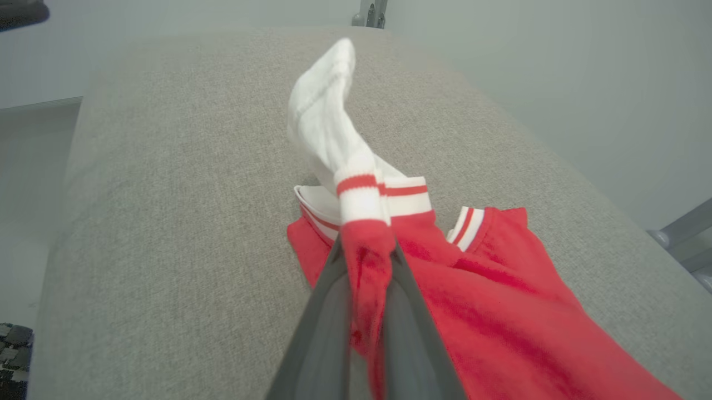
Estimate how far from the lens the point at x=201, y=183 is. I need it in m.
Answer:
About 0.211 meters.
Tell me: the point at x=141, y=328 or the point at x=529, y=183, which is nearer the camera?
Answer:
The point at x=141, y=328.
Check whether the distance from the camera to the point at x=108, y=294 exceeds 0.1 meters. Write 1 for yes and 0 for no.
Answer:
1
